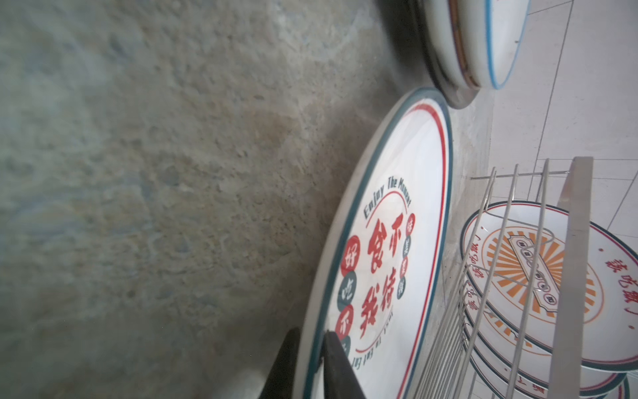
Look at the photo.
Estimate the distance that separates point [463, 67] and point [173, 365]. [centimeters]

17.0 centimeters

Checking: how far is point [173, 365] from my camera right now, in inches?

2.7 inches

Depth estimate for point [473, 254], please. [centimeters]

27.3 centimeters

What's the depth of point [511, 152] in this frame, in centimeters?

45.6 centimeters

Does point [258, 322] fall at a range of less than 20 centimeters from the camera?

Yes

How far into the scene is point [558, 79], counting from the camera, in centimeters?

35.6 centimeters

